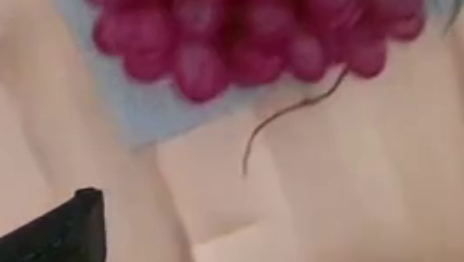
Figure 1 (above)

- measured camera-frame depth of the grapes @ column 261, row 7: 18 cm
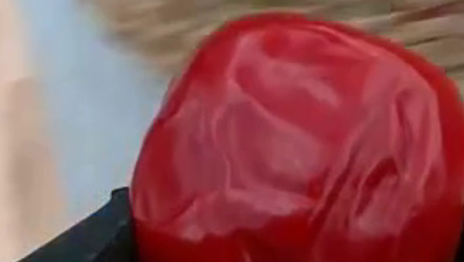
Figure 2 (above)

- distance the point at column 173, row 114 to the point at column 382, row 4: 7 cm
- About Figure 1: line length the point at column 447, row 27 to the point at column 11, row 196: 19 cm
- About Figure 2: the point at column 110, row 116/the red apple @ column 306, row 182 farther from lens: The point at column 110, row 116
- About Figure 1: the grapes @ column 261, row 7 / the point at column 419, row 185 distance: 11 cm
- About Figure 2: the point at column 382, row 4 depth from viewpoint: 13 cm
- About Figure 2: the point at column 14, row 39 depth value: 34 cm
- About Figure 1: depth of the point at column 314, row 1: 18 cm
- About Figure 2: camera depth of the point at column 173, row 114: 9 cm
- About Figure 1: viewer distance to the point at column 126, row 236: 24 cm
